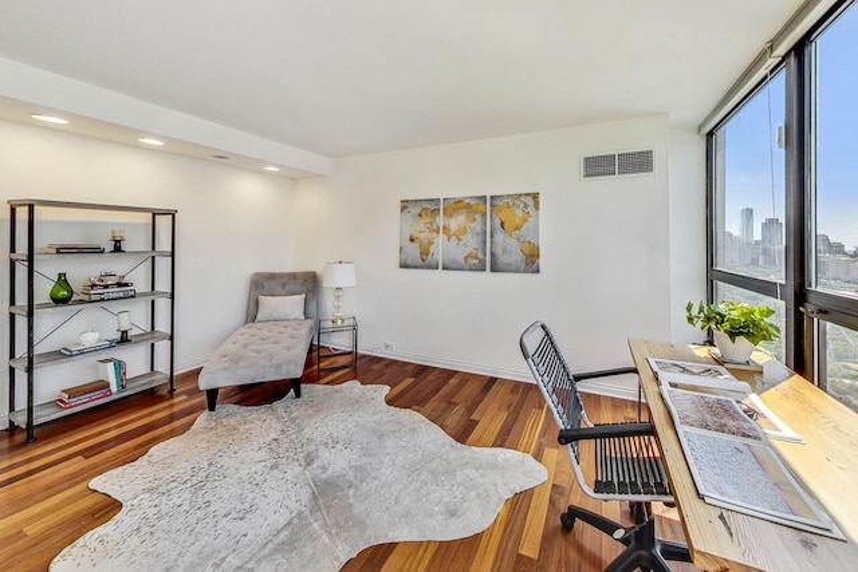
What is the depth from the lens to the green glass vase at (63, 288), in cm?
278.1
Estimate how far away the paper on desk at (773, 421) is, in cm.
124.3
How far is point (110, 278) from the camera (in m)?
3.08
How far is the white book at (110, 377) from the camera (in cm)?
308.4
